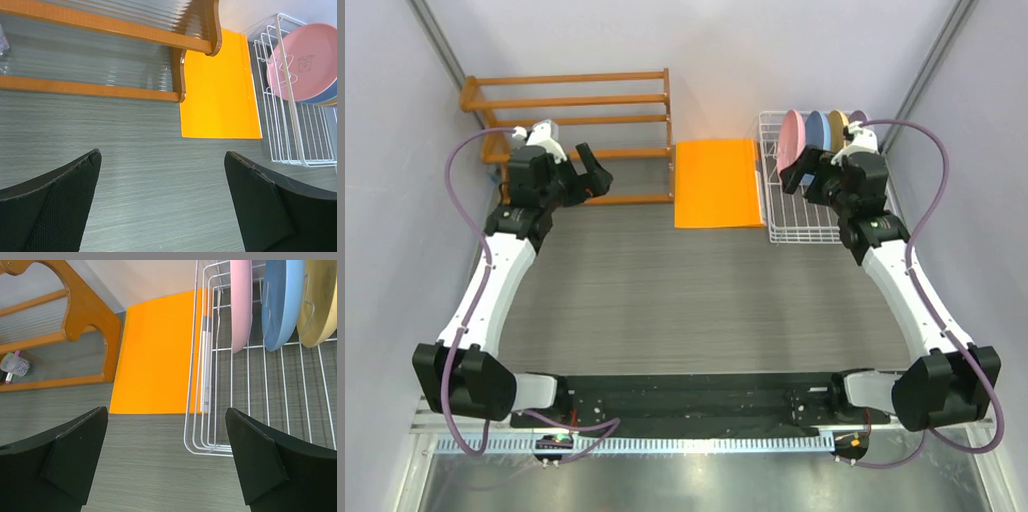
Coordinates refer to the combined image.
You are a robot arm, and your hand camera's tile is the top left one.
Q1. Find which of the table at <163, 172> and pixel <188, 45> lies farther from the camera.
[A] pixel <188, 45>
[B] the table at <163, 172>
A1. [B] the table at <163, 172>

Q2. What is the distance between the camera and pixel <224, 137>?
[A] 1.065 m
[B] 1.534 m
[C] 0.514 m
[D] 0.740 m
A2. [C] 0.514 m

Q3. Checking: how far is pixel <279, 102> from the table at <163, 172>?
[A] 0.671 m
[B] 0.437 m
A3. [B] 0.437 m

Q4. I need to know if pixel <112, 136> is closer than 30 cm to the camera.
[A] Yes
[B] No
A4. [B] No

